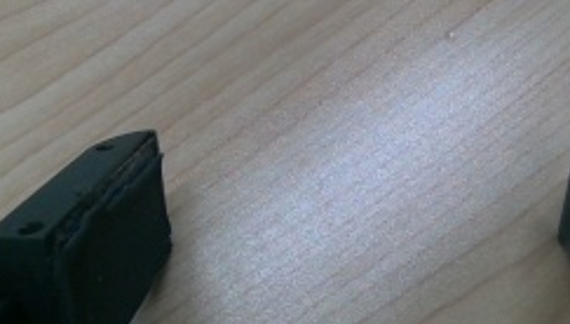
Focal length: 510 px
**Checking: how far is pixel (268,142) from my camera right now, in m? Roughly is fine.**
0.11

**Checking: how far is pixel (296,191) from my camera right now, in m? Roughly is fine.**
0.11

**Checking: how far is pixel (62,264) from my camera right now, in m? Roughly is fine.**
0.06

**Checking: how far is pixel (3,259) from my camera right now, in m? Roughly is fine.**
0.06

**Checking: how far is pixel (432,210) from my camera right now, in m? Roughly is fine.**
0.10

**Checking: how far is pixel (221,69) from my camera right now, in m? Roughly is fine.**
0.12

